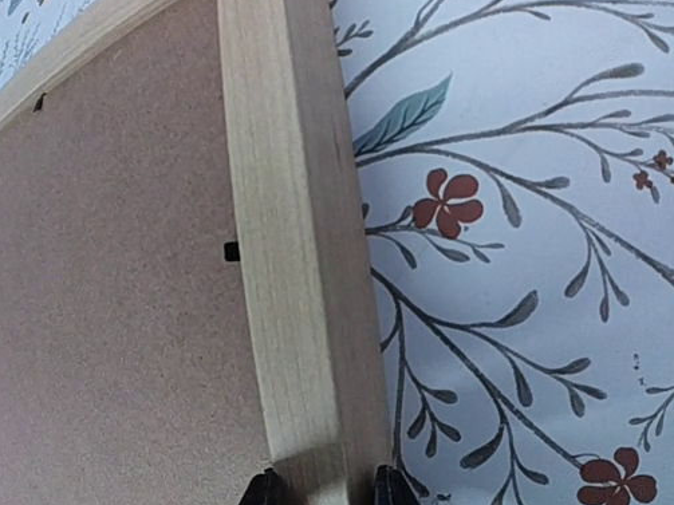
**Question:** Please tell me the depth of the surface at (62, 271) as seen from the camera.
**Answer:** Approximately 5.8 inches.

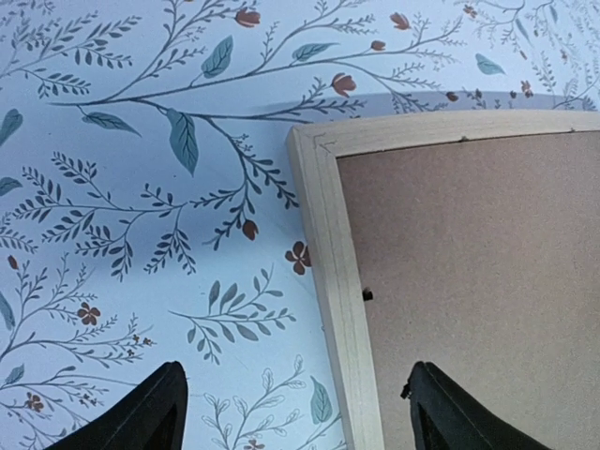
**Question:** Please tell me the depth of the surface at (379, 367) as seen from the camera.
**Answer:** Approximately 6.6 inches.

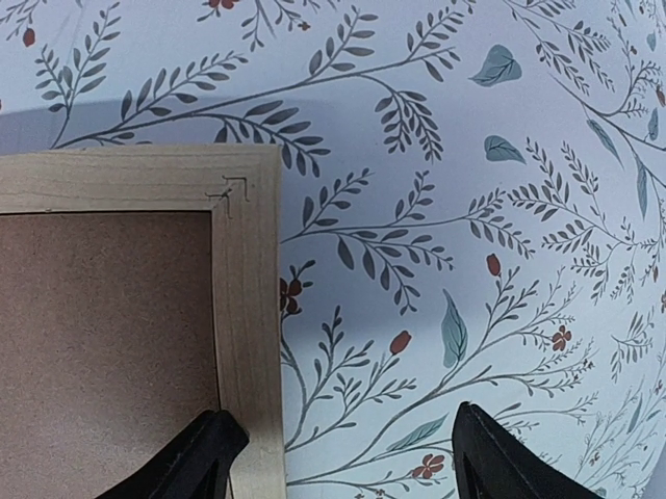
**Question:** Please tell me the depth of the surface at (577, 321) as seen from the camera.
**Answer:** Approximately 6.0 inches.

